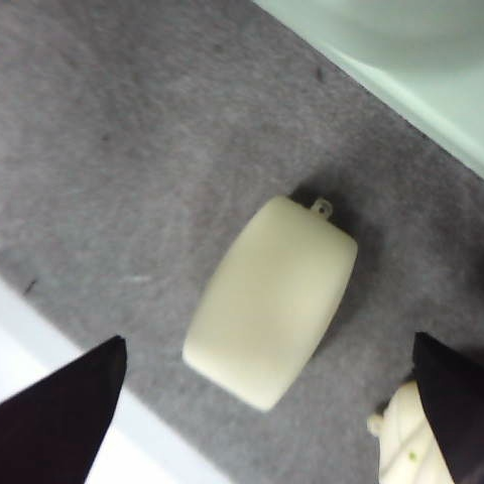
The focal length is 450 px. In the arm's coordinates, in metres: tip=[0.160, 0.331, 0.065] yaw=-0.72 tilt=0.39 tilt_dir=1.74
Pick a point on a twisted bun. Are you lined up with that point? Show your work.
Twisted bun: pixel (404, 444)
Going straight down, the gripper lands at: (276, 344)
Offset right in the image ≈ 0.036 m
Offset up in the image ≈ -0.035 m
Image right, in the arm's axes = (cos(yaw), sin(yaw)) = (cos(-0.72), sin(-0.72)) = (0.752, -0.659)
Image up, in the arm's axes = (-sin(yaw), cos(yaw)) = (0.659, 0.752)
Move = offset right · image right + offset up · image up = 0.036 · (0.752, -0.659) + (-0.035) · (0.659, 0.752) = (0.004, -0.050) m
Goal = tip + move = (0.160, 0.331) + (0.004, -0.050) = (0.164, 0.281) m
Distance to move = √(0.004² + (-0.050)²) = 0.050 m
Lined up (within 0.02 m)? 0.050 ≥ 0.02, so no
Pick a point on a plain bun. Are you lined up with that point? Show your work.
Plain bun: pixel (271, 304)
Going straight down, the gripper lands at: (276, 344)
Offset right in the image ≈ -0.001 m
Offset up in the image ≈ 0.011 m
Image right, in the arm's axes = (cos(yaw), sin(yaw)) = (cos(-0.72), sin(-0.72)) = (0.752, -0.659)
Image up, in the arm's axes = (-sin(yaw), cos(yaw)) = (0.659, 0.752)
Move = offset right · image right + offset up · image up = -0.001 · (0.752, -0.659) + 0.011 · (0.659, 0.752) = (0.006, 0.009) m
Goal = tip + move = (0.160, 0.331) + (0.006, 0.009) = (0.166, 0.340) m
Distance to move = √(0.006² + 0.009²) = 0.011 m
Lined up (within 0.02 m)? 0.011 < 0.02, so yes
